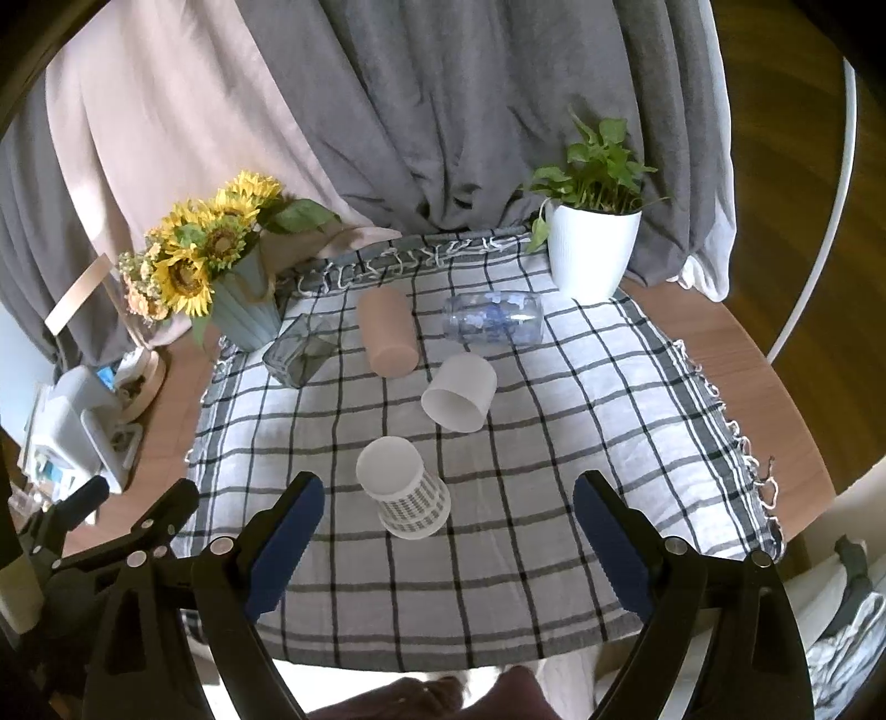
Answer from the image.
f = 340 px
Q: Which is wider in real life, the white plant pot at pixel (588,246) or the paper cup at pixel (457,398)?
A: The white plant pot
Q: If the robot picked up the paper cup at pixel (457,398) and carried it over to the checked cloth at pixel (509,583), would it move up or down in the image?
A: Down
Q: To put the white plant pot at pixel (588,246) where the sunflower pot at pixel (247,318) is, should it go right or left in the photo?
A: Left
